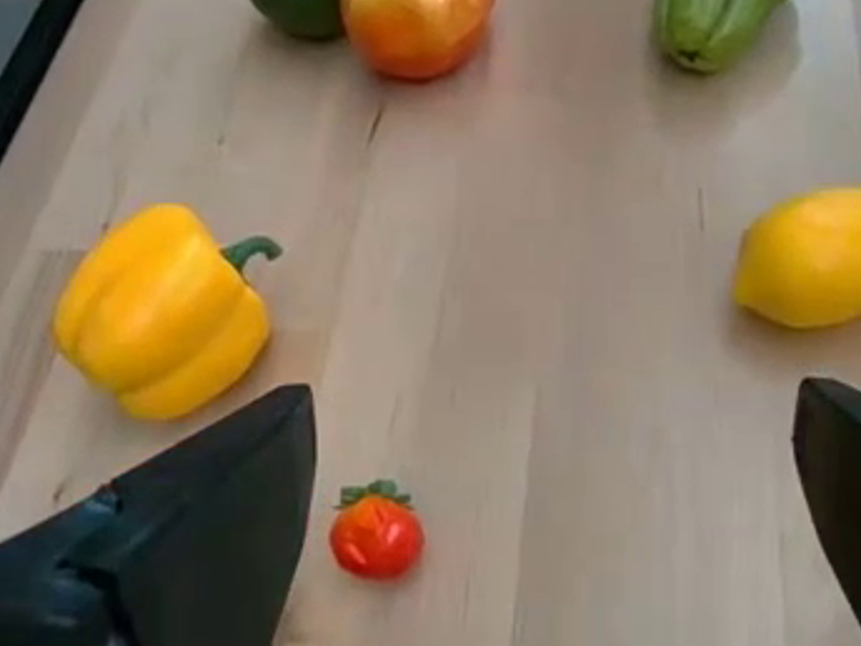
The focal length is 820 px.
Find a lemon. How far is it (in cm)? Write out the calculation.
Pixel: (829, 246)
Opposite edges: (825, 189), (825, 326)
Size in the image = 326 - 189 = 137 px
Physical size ≈ 5.2 cm
Distance from the camera = focal length · physical size / size in the image = 820 · 5.2 / 137 = 31.1 cm
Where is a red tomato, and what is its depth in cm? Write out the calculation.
Pixel: (379, 539)
Opposite edges: (332, 542), (420, 521)
Size in the image = √((420 - 332)² + (542 - 521)²) = 90 px
Physical size ≈ 3.2 cm
Distance from the camera = focal length · physical size / size in the image = 820 · 3.2 / 90 = 29.2 cm
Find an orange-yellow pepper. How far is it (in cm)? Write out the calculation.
Pixel: (161, 319)
Opposite edges: (90, 253), (251, 360)
Size in the image = √((251 - 90)² + (360 - 253)²) = 193 px
Physical size ≈ 7.6 cm
Distance from the camera = focal length · physical size / size in the image = 820 · 7.6 / 193 = 32.3 cm
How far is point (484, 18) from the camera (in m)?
0.418
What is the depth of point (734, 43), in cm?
38.6
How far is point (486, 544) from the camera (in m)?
0.311
